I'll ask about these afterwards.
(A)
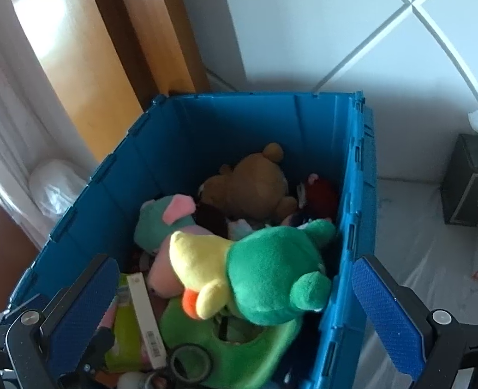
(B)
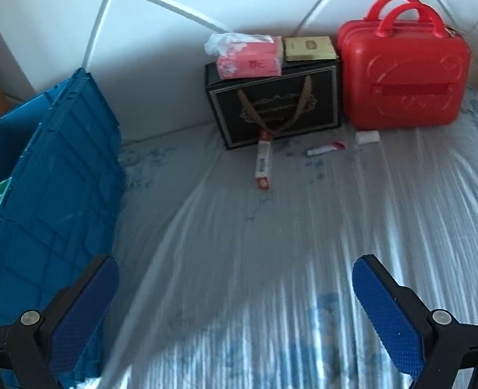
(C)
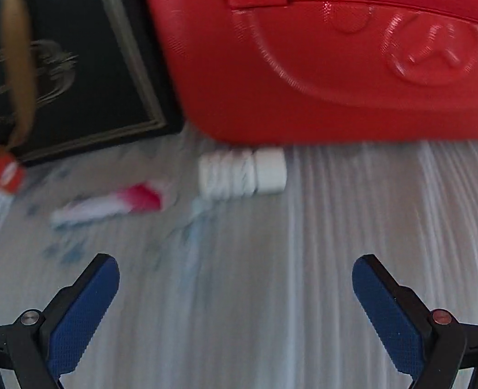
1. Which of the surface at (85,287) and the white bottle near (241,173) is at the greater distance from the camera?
The white bottle near (241,173).
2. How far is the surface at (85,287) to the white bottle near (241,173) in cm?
Estimated: 11.0 cm.
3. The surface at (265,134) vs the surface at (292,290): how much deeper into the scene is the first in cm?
The gap is 2.5 cm.
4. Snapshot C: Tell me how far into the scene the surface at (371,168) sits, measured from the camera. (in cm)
17.6 cm, roughly.
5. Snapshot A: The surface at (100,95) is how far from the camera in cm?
Depth: 57.8 cm.
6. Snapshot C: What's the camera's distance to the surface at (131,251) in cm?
It's 16.5 cm away.
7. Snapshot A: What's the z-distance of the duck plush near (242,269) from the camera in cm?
It's 28.6 cm away.
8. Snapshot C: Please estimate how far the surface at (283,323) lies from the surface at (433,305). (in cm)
It's about 8.5 cm.
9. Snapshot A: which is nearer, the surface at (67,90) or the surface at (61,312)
The surface at (61,312), by the look of it.
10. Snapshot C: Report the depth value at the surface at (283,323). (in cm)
That's 13.3 cm.
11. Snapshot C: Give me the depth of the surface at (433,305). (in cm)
Roughly 12.2 cm from the viewpoint.
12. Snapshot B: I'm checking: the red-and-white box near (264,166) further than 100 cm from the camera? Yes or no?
no
